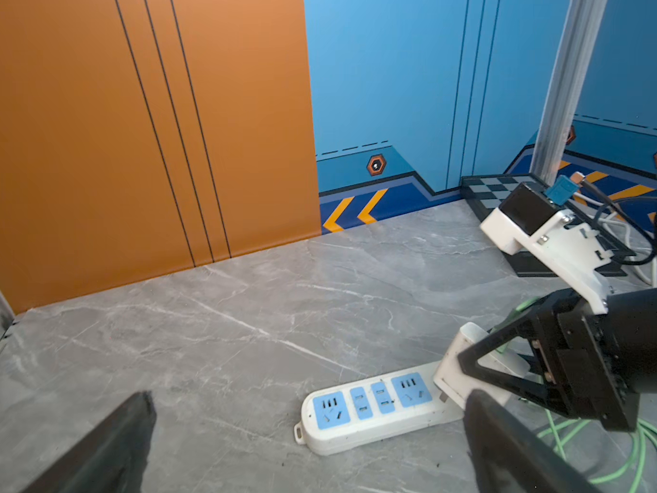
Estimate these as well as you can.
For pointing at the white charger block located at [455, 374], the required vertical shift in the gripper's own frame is down.
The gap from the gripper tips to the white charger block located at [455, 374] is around 24.0 centimetres.
